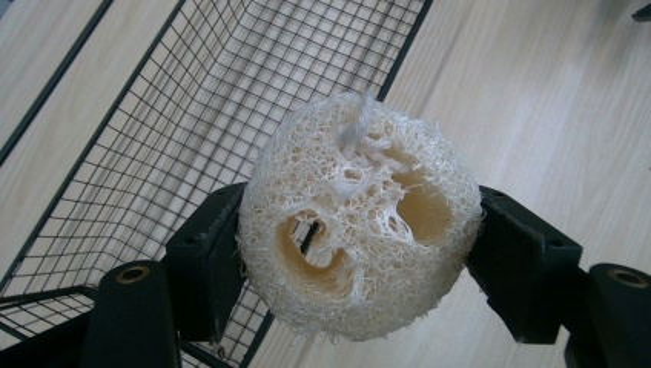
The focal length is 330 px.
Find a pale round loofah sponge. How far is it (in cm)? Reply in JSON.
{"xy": [360, 172], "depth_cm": 6.8}
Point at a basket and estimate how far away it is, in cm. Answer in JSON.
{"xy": [244, 59], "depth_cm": 29.0}
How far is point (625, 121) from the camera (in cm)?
27.2
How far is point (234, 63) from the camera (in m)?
0.290
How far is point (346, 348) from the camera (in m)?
0.249
